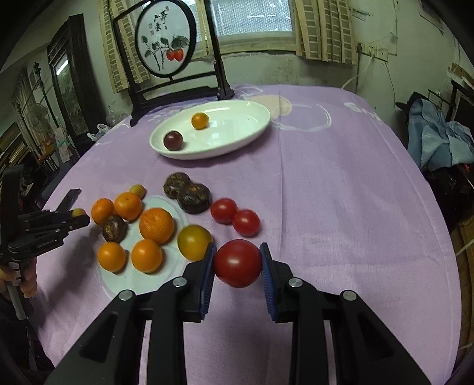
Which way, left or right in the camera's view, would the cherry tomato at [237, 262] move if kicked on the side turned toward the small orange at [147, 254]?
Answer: right
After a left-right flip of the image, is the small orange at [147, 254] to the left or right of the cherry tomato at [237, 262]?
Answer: right
